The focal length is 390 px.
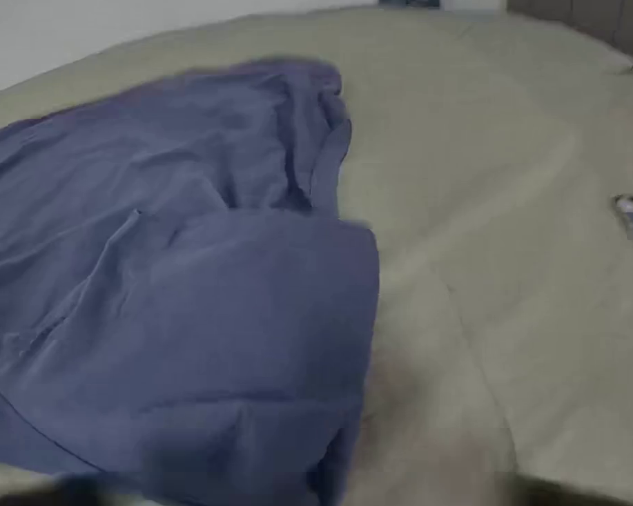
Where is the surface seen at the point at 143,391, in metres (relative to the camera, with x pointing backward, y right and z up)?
(-0.185, -0.092, -0.071)

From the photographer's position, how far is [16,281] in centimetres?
26.0

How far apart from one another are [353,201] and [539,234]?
0.119 meters

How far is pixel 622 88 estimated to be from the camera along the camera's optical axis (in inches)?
15.30

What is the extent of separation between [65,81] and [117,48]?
27.0 centimetres

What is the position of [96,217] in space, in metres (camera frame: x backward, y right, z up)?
(-0.254, -0.157, 0.028)

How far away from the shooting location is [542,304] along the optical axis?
181mm

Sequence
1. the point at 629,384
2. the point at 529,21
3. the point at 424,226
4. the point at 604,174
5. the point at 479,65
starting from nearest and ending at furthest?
1. the point at 629,384
2. the point at 424,226
3. the point at 604,174
4. the point at 479,65
5. the point at 529,21

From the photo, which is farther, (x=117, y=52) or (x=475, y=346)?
(x=117, y=52)

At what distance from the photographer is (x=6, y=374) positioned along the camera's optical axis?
20.1 centimetres

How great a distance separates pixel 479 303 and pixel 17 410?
0.277m

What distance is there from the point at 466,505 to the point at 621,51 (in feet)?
2.539

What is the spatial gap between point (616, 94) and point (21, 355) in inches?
25.88

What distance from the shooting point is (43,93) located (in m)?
0.625

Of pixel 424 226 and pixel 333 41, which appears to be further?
pixel 333 41

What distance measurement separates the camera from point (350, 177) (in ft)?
0.881

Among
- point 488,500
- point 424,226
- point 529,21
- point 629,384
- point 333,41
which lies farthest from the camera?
point 529,21

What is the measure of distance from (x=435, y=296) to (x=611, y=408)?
103 mm

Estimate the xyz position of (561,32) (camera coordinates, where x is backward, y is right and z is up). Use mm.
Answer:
(-587, 462, 436)

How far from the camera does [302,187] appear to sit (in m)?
0.251

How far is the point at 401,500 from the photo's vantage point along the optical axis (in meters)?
0.122

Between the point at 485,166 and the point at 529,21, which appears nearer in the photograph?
the point at 485,166

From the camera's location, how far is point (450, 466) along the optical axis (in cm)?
12.9
